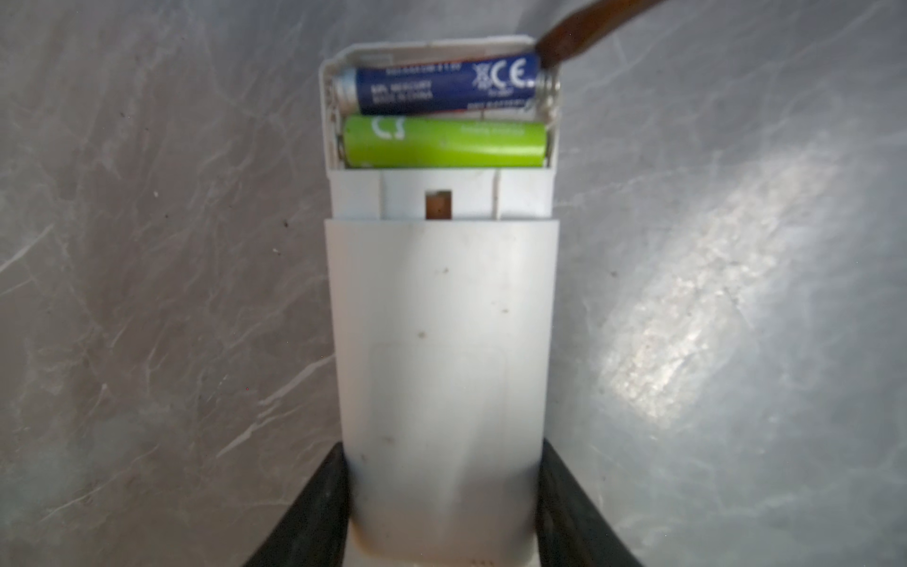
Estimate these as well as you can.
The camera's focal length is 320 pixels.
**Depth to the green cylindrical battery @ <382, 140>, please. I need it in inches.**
Approximately 2.6 in

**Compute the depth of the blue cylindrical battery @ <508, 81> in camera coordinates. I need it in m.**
Approximately 0.066 m

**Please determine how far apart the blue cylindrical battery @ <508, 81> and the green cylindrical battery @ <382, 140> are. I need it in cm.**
Approximately 2.9 cm

